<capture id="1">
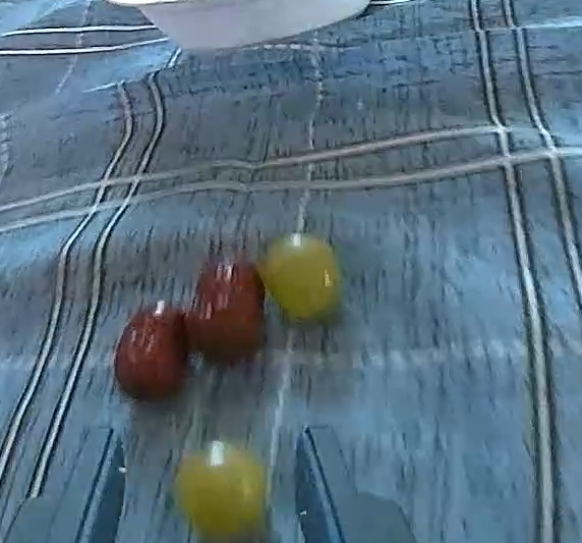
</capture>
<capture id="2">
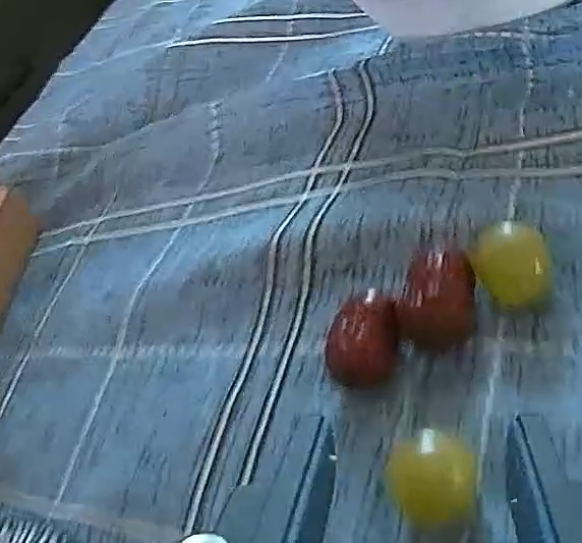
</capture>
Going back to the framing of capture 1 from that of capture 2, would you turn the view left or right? right
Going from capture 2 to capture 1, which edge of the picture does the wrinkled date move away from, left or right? right
